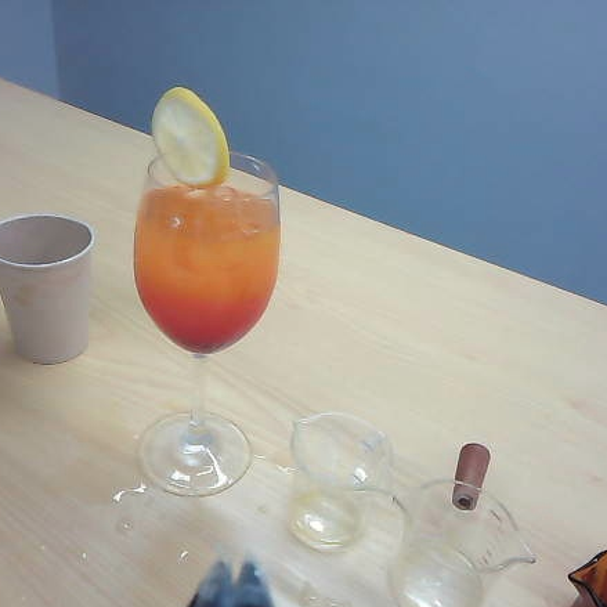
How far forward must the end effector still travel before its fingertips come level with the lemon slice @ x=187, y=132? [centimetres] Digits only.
26.7
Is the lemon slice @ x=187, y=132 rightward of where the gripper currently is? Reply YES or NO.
NO.
